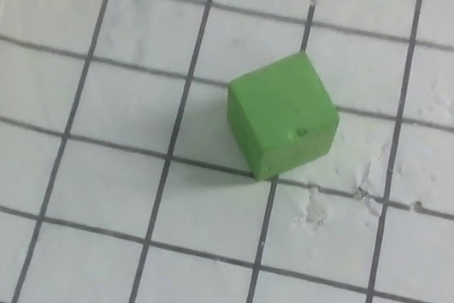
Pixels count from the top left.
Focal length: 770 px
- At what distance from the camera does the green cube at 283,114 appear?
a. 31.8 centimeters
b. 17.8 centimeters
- a
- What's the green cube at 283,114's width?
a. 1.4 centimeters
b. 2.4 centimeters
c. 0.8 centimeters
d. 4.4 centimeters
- d
